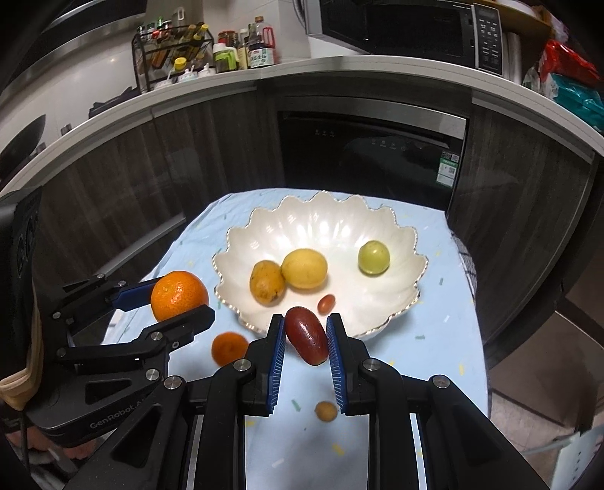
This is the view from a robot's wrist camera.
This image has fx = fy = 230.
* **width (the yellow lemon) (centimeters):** 6.1
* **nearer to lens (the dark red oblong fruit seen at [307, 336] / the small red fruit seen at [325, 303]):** dark red oblong fruit
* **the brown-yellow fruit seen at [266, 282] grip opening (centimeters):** 4.7
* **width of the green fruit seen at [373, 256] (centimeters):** 4.7
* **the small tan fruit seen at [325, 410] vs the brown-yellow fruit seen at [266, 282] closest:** small tan fruit
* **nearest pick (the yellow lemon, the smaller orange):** smaller orange
